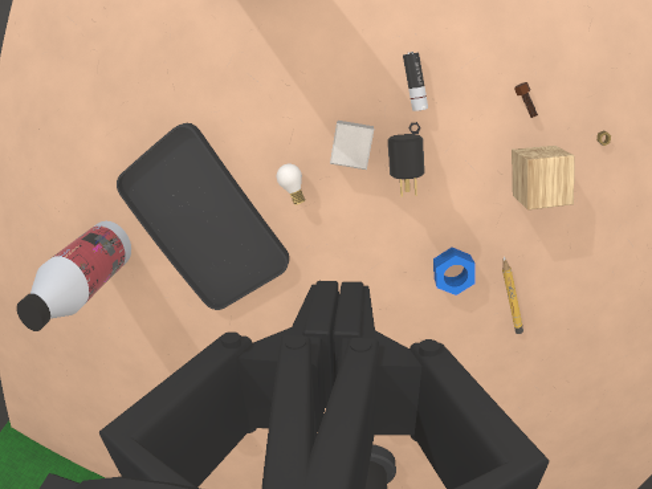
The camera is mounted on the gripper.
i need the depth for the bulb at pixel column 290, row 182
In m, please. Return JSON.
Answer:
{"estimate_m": 0.382}
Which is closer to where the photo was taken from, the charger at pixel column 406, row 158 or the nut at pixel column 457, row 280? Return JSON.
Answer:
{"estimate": "charger"}
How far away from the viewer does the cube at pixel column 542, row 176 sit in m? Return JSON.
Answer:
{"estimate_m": 0.336}
